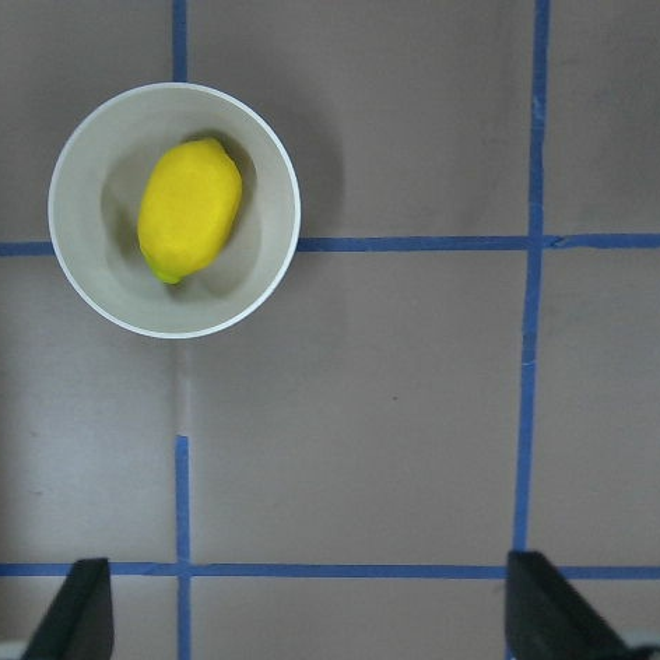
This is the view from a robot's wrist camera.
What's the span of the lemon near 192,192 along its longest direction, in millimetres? Around 95 millimetres.
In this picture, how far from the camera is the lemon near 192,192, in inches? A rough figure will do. Around 16 inches.
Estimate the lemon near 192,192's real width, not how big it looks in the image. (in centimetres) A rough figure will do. Around 6 centimetres.
